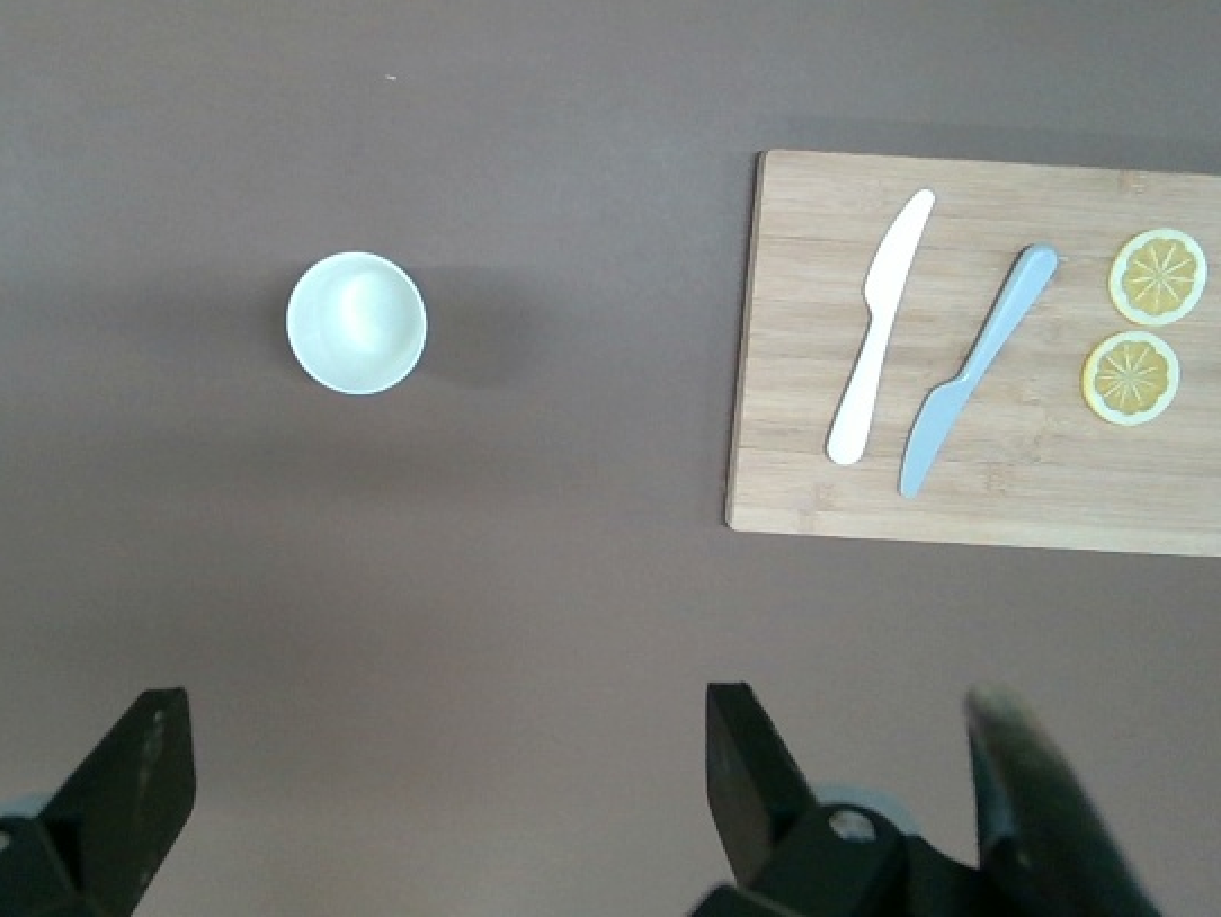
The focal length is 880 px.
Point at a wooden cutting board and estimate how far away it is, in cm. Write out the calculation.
Pixel: (1041, 444)
Edge pixels: (973, 541), (992, 166)
Span in the image = sqrt((992 - 973)**2 + (541 - 166)**2) = 375 px
Real span ~ 23.3 cm
Depth = focal length * real span / span in the image = 880 * 23.3 / 375 = 54.7 cm
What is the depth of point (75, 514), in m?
0.57
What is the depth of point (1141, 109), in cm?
52.4
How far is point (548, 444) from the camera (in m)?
0.56
